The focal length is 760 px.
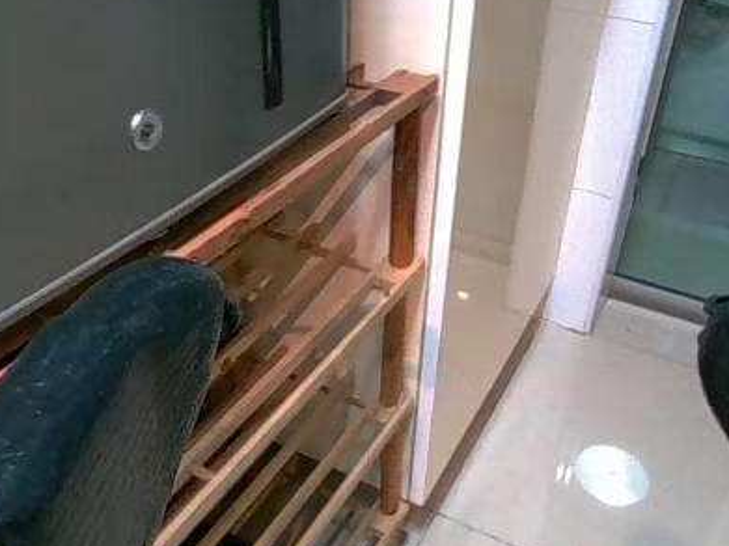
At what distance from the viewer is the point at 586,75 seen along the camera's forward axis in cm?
96.9

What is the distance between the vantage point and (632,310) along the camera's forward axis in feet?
4.29

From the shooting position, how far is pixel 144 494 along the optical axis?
3.10 inches

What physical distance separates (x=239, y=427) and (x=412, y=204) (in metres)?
0.24

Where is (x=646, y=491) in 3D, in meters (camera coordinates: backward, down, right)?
(-1.015, 0.294, 0.380)

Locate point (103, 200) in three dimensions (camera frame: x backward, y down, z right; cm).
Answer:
(-34.0, -3.3, -11.6)

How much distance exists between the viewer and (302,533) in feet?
2.38

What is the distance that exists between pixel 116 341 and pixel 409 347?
69.3 centimetres

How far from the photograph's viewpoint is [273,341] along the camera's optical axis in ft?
1.91

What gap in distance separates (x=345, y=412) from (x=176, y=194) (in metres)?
0.42

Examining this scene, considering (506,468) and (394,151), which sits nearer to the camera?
(394,151)

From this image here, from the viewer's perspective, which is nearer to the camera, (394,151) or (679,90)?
(394,151)

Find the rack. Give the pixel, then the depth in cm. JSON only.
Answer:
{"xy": [332, 224], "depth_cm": 64.3}

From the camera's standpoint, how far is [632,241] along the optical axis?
4.429ft

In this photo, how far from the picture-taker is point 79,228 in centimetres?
33.2

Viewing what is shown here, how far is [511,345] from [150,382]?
3.246ft

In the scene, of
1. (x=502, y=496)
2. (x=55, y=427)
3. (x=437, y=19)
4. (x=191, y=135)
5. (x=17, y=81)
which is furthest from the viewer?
(x=502, y=496)

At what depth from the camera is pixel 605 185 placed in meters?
1.10
